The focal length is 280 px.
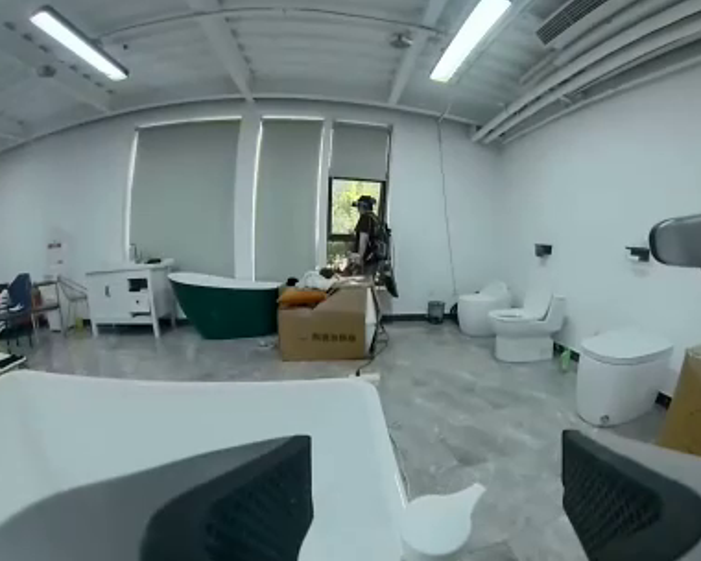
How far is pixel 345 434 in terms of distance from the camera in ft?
2.00

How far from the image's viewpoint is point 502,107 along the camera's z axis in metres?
2.81

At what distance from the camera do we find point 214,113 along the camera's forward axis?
10.664 ft

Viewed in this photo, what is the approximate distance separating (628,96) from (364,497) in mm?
2998

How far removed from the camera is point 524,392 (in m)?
1.57

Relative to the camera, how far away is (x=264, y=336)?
120.03 inches

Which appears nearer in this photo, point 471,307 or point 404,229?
point 471,307

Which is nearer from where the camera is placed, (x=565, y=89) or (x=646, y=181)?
(x=646, y=181)

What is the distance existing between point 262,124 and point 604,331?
430.8 centimetres

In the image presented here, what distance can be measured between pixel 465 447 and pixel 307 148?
11.618ft

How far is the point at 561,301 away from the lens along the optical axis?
1.96 m

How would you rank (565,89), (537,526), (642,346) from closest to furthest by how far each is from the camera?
(537,526) → (642,346) → (565,89)

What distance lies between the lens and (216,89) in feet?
9.75

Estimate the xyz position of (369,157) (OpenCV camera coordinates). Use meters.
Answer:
(0.198, -1.598, 3.530)

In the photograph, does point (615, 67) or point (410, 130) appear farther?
point (410, 130)

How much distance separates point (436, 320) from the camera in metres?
3.40

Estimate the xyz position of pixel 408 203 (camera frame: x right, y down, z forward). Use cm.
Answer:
(70.5, -98.5, 344.5)

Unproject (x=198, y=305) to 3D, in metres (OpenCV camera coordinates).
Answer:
(-1.560, 0.231, 2.835)

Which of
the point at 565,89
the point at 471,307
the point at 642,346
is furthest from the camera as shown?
the point at 471,307

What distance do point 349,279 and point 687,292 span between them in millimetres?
2585

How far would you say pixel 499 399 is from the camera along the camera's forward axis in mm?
1536

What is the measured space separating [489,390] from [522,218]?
222.3 centimetres

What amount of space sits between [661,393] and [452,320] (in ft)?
8.48
